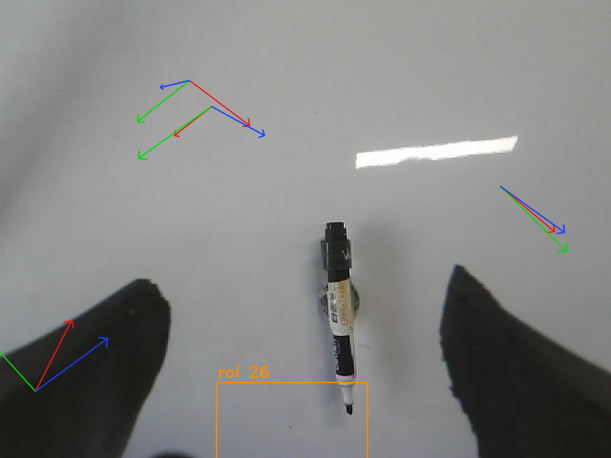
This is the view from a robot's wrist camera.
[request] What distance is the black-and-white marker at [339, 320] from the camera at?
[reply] approximately 0.33 metres
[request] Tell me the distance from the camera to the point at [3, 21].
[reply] approximately 0.36 metres
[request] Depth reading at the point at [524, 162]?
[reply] approximately 0.35 metres
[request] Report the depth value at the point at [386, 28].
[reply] approximately 0.35 metres
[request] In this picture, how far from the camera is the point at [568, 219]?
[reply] approximately 0.35 metres
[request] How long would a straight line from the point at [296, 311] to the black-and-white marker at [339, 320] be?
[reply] approximately 0.04 metres
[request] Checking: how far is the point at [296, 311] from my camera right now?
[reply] approximately 0.36 metres
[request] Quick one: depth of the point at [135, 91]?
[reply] approximately 0.36 metres
